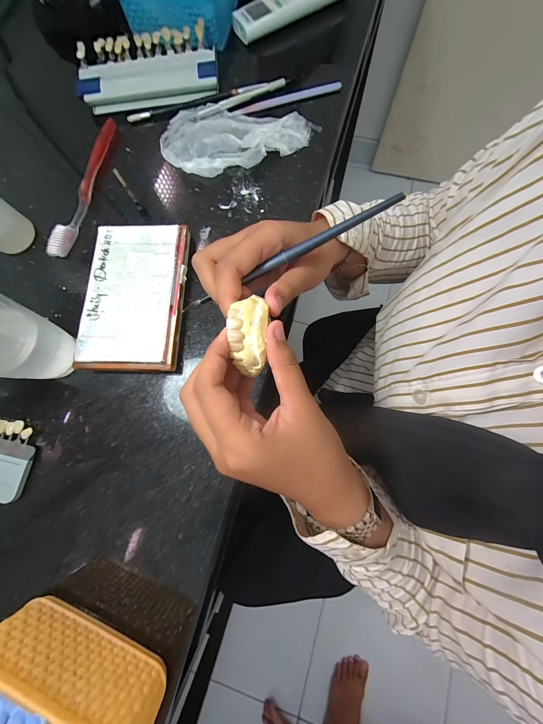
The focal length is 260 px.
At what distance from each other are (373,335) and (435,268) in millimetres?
223

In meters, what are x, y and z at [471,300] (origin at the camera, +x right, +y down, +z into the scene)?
(0.144, -0.044, 0.190)

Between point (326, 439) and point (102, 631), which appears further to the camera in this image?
point (102, 631)

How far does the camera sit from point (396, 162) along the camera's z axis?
110.9 centimetres

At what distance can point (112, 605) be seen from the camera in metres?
0.224

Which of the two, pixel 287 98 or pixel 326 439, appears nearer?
pixel 326 439

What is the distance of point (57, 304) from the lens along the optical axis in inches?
11.01

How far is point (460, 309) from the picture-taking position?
0.642ft

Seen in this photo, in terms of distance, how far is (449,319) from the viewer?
0.202 meters

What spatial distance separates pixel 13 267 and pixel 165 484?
29.4cm

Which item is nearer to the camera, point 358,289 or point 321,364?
point 358,289

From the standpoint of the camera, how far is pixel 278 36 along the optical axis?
15.20 inches

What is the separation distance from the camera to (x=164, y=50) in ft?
1.067

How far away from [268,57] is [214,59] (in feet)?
0.460

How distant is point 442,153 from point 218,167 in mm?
1223

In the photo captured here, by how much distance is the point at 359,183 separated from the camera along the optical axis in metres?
1.205

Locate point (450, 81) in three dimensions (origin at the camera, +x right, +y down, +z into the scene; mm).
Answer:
(581, -909, 856)

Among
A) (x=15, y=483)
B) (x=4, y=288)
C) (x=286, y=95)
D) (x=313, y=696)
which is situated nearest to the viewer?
(x=15, y=483)

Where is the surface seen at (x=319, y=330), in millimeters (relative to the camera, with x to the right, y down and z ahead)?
(106, -69, 576)

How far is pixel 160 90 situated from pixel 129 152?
0.086 metres

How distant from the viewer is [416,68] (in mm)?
810

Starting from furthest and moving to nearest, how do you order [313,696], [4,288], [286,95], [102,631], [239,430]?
1. [313,696]
2. [286,95]
3. [4,288]
4. [102,631]
5. [239,430]

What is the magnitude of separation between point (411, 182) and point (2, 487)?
1.547 meters
